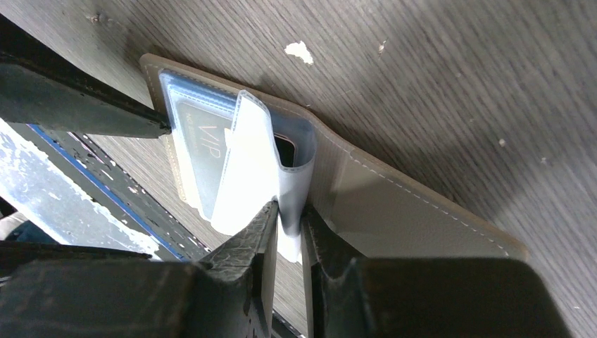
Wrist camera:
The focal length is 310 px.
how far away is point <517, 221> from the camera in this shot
10.2 cm.
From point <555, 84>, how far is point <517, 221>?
4.9 cm.
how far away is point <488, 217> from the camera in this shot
10.6 cm.
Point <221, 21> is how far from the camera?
10.7 cm.
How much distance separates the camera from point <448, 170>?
10.2 cm.
